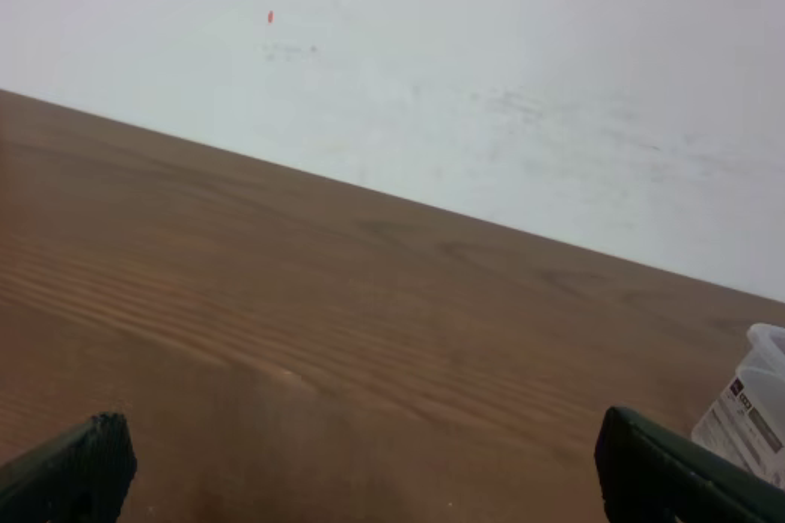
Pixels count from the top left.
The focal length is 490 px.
- Looking at this frame, should the TCP go left to align with the container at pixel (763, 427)?
A. Yes B. No
- B. No
- If the end effector travels 300 mm straight along where it's pointed, does it stop short of the container?
A. No B. Yes
- A. No
